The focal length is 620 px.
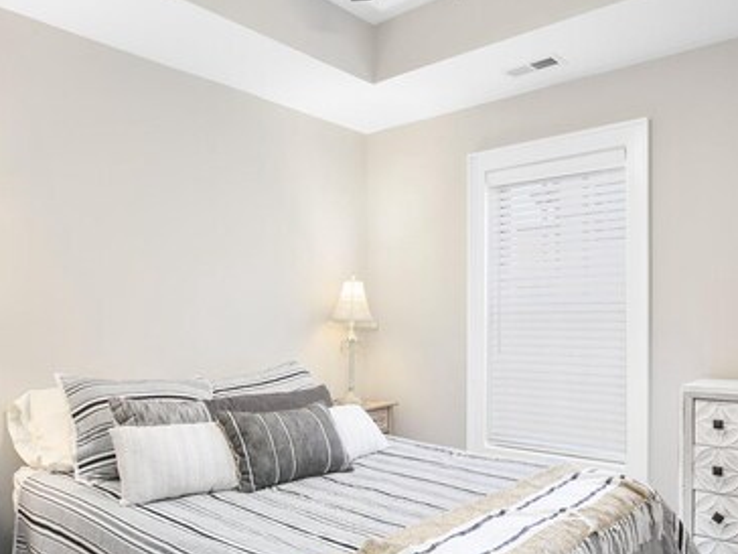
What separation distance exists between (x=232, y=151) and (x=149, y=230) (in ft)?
2.30

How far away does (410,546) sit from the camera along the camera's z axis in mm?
1598

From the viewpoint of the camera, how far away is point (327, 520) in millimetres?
1919

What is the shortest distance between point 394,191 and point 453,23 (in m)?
1.27

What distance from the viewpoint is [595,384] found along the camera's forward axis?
328cm

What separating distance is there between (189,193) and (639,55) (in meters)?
2.36

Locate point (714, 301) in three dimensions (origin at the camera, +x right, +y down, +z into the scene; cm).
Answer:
(162, 12, 288)

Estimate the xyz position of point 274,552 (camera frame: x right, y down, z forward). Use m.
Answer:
(-0.25, 0.74, 1.63)

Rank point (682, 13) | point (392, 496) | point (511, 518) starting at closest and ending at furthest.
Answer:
point (511, 518)
point (392, 496)
point (682, 13)

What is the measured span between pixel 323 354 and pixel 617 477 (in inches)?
87.0

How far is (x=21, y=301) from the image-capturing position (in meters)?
2.73

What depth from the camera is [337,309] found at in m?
3.93

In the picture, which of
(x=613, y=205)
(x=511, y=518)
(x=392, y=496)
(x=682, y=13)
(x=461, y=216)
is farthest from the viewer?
(x=461, y=216)

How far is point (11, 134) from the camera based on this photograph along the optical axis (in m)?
2.76

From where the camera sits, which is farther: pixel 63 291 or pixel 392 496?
pixel 63 291

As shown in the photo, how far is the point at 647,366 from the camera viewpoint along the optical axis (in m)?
3.04

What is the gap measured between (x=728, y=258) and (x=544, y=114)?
49.3 inches

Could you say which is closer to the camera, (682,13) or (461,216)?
(682,13)

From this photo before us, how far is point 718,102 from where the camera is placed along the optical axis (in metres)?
2.93

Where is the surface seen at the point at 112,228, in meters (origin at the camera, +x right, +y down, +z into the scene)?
(-1.22, -0.22, 3.04)

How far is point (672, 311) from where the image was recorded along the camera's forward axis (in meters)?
3.00

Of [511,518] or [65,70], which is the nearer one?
[511,518]

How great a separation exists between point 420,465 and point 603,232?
1614 millimetres
